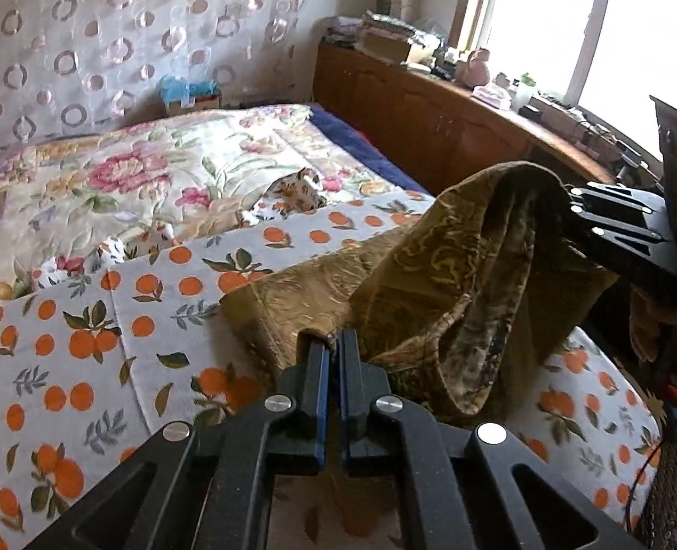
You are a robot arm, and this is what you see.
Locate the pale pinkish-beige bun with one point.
I can't answer that: there isn't a pale pinkish-beige bun in the photo.
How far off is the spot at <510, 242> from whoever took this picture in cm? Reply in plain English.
Looking through the camera, the spot at <510, 242> is about 16.9 cm away.
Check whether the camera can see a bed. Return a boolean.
True
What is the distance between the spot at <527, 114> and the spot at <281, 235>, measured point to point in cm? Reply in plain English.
The distance separating the spot at <527, 114> and the spot at <281, 235> is roughly 146.0 cm.
